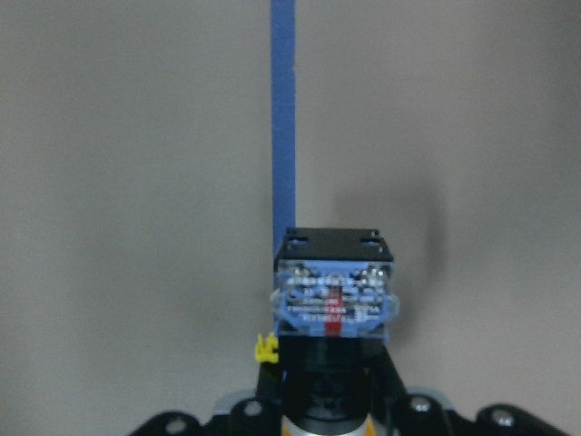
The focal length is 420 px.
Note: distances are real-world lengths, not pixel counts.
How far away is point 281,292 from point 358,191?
71mm

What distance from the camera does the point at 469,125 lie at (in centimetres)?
16.8

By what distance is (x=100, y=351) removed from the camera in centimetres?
20.5

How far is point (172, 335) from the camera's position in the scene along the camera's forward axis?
198mm

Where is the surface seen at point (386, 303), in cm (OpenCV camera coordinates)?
(2.7, 2.4, 11.8)

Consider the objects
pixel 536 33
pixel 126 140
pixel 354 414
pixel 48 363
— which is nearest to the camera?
pixel 354 414

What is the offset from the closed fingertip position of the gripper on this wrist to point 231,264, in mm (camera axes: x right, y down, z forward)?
(-39, -37, 29)

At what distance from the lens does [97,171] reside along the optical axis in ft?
0.630

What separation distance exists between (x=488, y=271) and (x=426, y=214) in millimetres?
35

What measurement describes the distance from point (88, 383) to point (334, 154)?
16.4 cm

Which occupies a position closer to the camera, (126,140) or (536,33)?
(536,33)

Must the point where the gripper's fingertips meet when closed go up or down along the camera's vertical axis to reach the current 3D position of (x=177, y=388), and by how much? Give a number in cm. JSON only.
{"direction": "down", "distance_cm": 2.3}

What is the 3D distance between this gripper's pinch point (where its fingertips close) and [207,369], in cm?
6.6

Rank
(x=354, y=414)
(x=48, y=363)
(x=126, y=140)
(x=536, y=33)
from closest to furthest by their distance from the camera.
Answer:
(x=354, y=414) → (x=536, y=33) → (x=126, y=140) → (x=48, y=363)

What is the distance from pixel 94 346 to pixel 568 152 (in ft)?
0.743

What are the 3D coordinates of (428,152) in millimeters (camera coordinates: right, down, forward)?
(56, -28, 172)

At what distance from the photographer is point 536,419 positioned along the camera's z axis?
105mm

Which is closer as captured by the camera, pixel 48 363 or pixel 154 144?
pixel 154 144

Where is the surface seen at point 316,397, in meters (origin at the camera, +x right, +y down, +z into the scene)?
(0.007, 0.053, 0.127)

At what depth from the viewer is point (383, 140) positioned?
6.83 inches

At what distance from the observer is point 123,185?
191 mm

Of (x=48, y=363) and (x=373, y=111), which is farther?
(x=48, y=363)

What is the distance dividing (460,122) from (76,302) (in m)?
0.192

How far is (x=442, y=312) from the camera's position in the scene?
0.180 metres

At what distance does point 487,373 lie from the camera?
181 mm

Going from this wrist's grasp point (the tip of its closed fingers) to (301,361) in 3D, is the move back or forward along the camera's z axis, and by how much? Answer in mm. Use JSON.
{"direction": "back", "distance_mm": 36}
